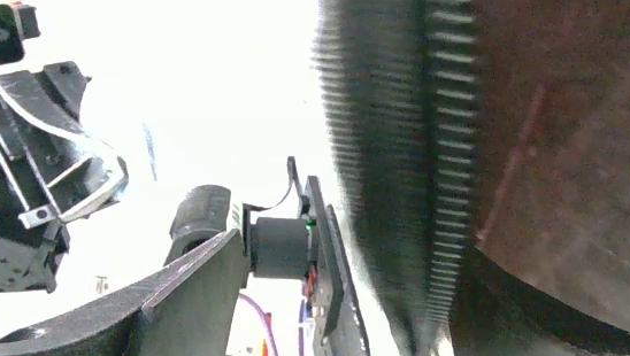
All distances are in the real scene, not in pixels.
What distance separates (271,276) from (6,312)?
23.5cm

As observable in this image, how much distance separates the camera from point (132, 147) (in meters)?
0.279

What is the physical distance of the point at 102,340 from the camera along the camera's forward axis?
73 millimetres

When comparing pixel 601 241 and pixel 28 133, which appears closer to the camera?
pixel 601 241

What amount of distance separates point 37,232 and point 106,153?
0.194 metres

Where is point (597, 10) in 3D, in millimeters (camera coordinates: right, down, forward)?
(86, -51, 145)

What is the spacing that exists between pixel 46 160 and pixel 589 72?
31.2 cm

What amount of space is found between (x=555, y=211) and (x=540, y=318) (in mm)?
88

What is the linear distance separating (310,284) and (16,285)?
0.258m

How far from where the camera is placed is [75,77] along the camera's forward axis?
0.345 m

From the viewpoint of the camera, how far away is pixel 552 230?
0.519 ft

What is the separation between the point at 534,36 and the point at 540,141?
0.041 meters

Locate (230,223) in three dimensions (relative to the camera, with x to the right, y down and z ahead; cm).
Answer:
(-7.7, 4.2, 46.9)

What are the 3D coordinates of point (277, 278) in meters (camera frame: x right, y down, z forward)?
(-0.035, 0.099, 0.496)

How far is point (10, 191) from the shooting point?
40.4 cm

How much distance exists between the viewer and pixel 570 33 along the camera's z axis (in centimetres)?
15.6

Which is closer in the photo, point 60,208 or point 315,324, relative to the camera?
point 60,208

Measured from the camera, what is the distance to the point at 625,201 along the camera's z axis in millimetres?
128

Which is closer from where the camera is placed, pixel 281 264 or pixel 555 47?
pixel 555 47

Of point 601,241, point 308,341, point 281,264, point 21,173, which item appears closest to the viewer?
point 601,241

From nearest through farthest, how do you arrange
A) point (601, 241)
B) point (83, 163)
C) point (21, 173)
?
1. point (601, 241)
2. point (83, 163)
3. point (21, 173)

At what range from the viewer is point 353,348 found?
372mm

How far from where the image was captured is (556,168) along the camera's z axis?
158mm
